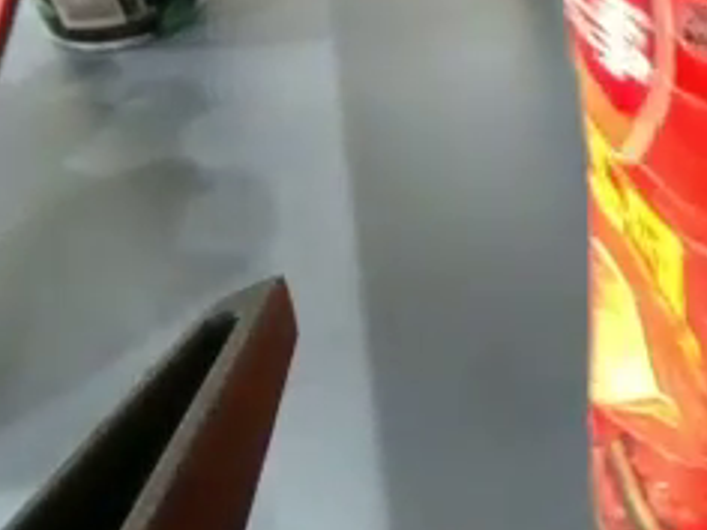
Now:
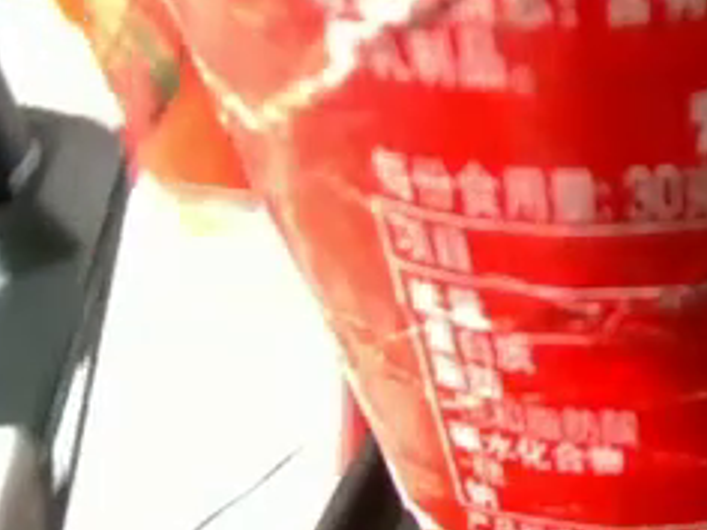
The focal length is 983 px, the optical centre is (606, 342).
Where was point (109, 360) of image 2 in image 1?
out of view
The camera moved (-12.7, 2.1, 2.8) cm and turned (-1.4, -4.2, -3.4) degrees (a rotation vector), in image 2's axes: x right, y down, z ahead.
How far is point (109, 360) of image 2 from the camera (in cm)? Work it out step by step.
In image 1: out of view, so can't triangulate
Depth ~ 47.5 cm
